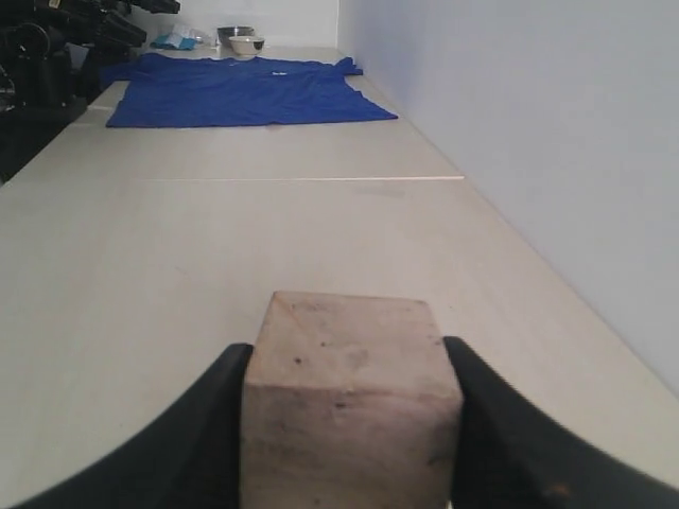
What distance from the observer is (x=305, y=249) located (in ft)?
2.048

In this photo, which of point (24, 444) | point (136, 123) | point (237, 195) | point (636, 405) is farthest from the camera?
point (136, 123)

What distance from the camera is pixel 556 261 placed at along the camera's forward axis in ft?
1.997

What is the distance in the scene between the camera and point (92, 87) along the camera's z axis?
4.361 ft

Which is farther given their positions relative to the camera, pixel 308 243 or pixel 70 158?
pixel 70 158

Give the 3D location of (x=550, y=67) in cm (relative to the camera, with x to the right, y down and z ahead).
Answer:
(24.5, -19.6, 60.8)

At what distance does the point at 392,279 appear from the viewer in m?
0.578

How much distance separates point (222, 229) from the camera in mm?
661

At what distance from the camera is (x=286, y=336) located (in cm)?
10.8

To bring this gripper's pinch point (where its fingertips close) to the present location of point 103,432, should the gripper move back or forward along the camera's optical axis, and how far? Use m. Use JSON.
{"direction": "forward", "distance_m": 0.260}

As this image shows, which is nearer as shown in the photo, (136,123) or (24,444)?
(24,444)

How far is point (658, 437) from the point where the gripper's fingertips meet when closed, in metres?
0.398

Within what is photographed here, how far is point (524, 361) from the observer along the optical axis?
47.0cm

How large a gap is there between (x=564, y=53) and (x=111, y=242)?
0.559 metres

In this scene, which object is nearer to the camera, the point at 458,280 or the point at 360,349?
the point at 360,349

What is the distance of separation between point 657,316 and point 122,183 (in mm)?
690

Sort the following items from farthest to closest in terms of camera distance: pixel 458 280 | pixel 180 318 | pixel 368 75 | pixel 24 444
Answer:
pixel 368 75 → pixel 458 280 → pixel 180 318 → pixel 24 444

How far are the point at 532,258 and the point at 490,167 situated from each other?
18.1 cm

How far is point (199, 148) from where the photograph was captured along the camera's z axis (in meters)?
0.923

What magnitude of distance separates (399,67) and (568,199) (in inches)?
27.79

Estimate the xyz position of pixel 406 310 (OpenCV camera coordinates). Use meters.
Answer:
(0.016, 0.017, 0.123)

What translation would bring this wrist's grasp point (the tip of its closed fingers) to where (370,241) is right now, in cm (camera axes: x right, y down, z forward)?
(3.9, -2.9, 53.0)

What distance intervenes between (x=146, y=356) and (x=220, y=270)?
0.145 m

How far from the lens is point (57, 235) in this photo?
0.630m

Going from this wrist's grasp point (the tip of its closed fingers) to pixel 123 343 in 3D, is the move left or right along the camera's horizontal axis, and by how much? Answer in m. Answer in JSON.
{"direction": "left", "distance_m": 0.191}

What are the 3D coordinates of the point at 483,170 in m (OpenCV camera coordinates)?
(0.218, -0.101, 0.784)

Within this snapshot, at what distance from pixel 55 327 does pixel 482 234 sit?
0.496 m
